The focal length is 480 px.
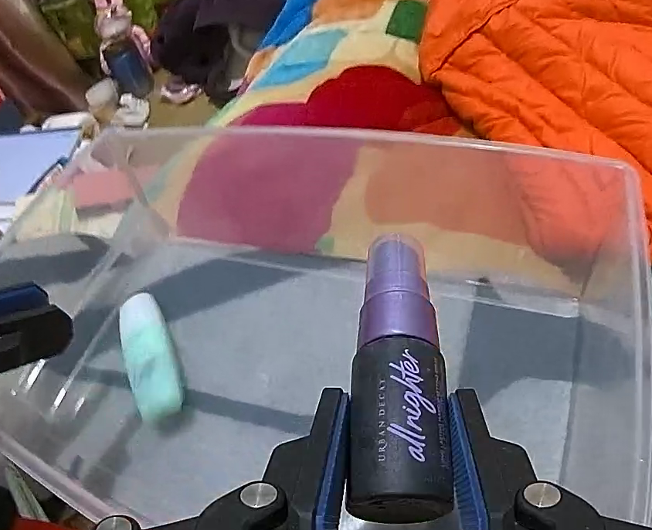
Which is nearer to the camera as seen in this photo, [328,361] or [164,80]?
[328,361]

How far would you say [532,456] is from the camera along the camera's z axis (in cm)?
15.4

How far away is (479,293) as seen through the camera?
0.208 m

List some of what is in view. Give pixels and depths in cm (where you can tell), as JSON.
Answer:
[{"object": "spray bottle", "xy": [399, 394], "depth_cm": 10.9}, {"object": "clear bin", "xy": [635, 270]}]

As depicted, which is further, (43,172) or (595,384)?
(43,172)

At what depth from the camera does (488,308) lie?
20.2cm

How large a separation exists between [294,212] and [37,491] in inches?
7.36

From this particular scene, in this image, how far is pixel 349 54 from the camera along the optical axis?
21.09 inches

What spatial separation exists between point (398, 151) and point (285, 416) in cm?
11.5

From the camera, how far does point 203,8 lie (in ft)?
2.639

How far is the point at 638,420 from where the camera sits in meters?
0.087

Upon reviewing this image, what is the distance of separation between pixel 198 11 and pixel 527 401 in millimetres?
913

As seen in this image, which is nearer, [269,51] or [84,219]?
[84,219]

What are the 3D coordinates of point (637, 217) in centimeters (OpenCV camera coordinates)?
(9.7, -1.6, 12.6)

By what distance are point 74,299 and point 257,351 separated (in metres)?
0.109

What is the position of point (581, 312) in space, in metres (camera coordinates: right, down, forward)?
(0.110, 0.020, 0.186)

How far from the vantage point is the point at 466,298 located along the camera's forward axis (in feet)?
0.685

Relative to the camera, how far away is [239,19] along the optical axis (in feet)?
2.585
